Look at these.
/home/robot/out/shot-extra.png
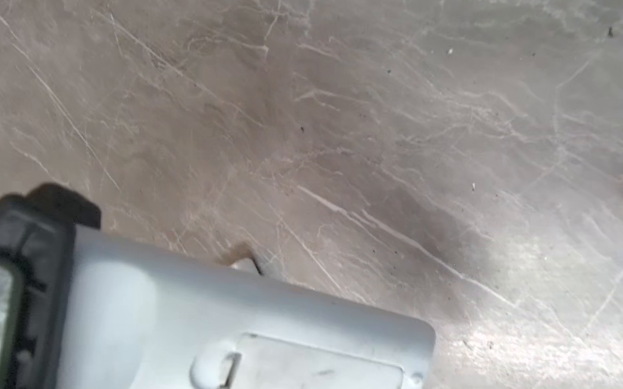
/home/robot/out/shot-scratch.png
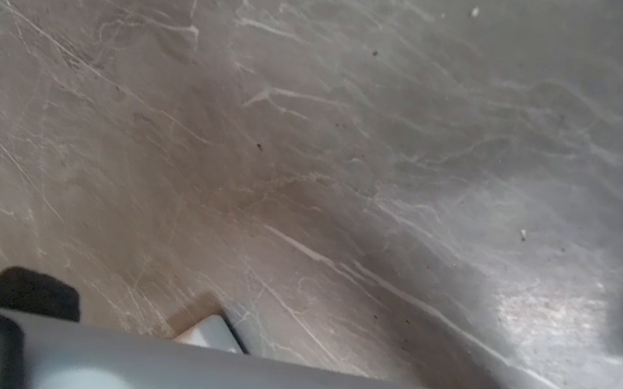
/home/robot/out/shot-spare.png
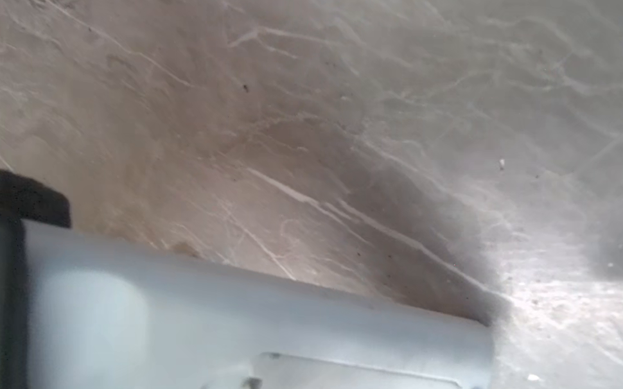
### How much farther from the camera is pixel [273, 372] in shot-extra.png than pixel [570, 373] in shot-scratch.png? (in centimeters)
3.3

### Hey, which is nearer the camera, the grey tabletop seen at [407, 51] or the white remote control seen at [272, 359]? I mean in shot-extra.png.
white remote control

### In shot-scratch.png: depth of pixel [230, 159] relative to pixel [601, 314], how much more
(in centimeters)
7.6

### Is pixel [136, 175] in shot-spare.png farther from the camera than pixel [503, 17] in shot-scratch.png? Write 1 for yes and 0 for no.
1

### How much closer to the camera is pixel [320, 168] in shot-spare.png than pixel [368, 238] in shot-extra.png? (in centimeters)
5.8

